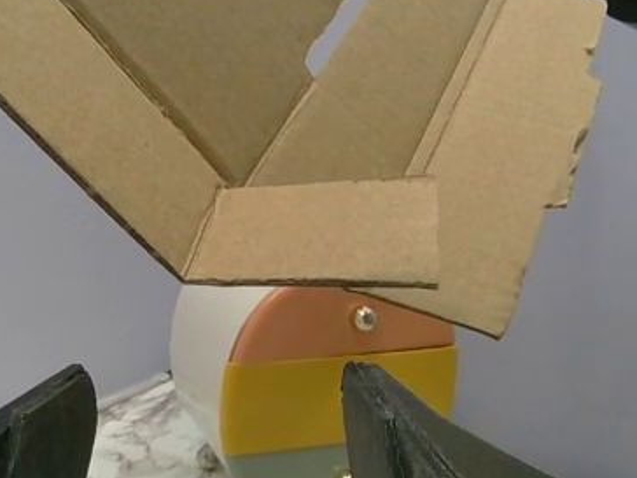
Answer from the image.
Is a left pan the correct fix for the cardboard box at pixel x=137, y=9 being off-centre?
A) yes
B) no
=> A
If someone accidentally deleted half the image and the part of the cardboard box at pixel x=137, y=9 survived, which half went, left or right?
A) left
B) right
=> B
